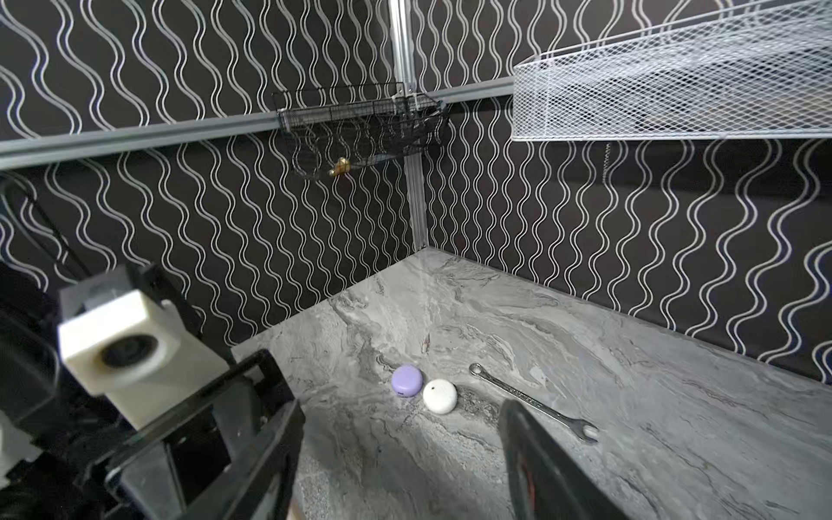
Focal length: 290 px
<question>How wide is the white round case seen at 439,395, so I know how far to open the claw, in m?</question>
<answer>Roughly 0.050 meters.</answer>
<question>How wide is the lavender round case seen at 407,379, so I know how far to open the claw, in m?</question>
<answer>Roughly 0.049 meters.</answer>
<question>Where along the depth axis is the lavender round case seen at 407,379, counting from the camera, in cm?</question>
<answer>Roughly 44.5 centimeters.</answer>
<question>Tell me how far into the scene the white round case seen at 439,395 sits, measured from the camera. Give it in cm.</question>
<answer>Roughly 41.2 centimeters.</answer>
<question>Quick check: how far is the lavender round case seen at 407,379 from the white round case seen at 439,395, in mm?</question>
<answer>Roughly 56 millimeters.</answer>
